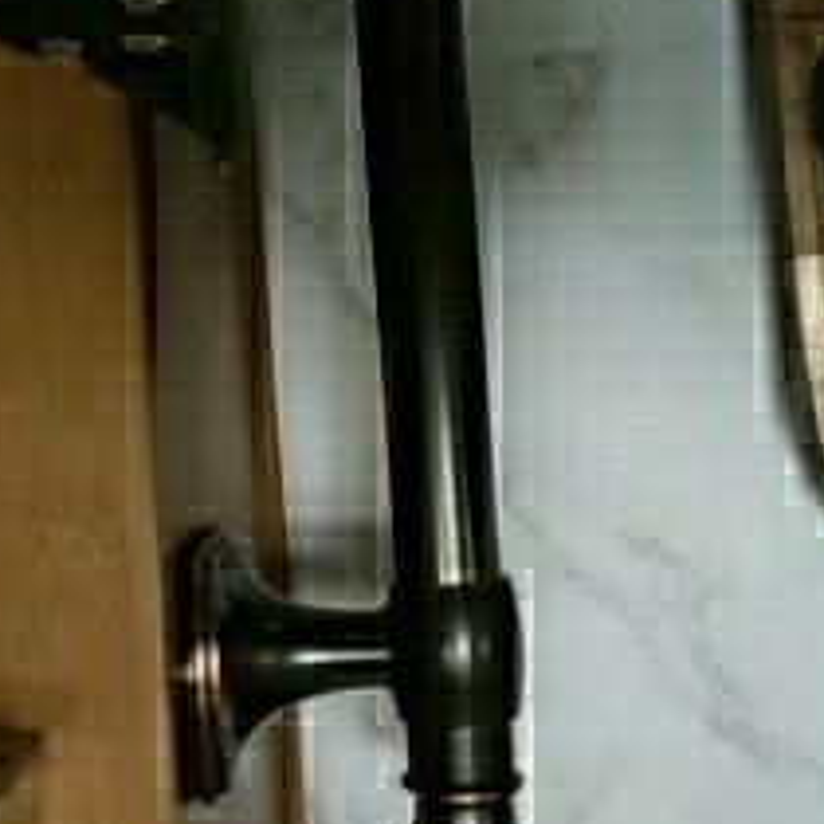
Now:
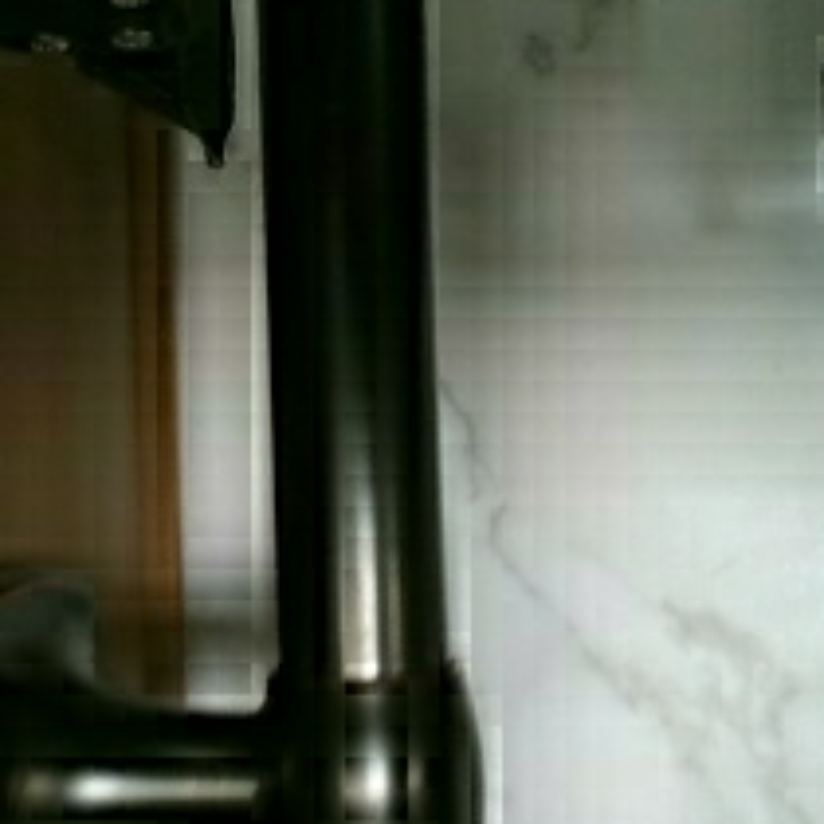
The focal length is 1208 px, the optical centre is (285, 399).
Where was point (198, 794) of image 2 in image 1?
[354, 657]
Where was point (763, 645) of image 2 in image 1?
[690, 560]
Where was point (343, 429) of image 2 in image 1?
[436, 433]
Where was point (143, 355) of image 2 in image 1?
[257, 373]
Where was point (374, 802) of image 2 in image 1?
[462, 661]
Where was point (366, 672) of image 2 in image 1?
[453, 578]
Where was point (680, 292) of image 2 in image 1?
[631, 319]
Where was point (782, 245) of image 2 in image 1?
[699, 285]
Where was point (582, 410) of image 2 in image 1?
[564, 402]
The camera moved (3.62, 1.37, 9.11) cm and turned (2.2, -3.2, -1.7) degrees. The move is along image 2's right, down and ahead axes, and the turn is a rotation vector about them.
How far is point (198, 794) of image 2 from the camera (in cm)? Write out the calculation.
In image 1: (354, 657)
Lens distortion: small
Corrected for the turn = (354, 657) rotated by (-2.2, 3.2, 1.7) degrees = (414, 710)
Shift in x = 414 − 198 = 216 px
Pixels from centre = 414 − 285 = 129 px
Depth = (focal length × move right − pixels from centre × move ahead) / shift = (1208 × 3.62 − 129 × 9.11) / 216 = (4372.96 − 1175.19) / 216 = 3197.77 / 216 = 14.8 cm
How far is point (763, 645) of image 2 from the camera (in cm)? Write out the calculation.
In image 1: (690, 560)
Lens distortion: small
Corrected for the turn = (690, 560) rotated by (-2.2, 3.2, 1.7) degrees = (763, 625)
Shift in y = 625 − 645 = -20 px
Pixels from centre = 625 − 399 = 226 px
Depth = (focal length × move down − pixels from centre × move ahead) / shift = (1208 × 1.37 − 226 × 9.11) / (-20) = (1654.96 − 2058.86) / (-20) = -403.9 / (-20) = 20.2 cm
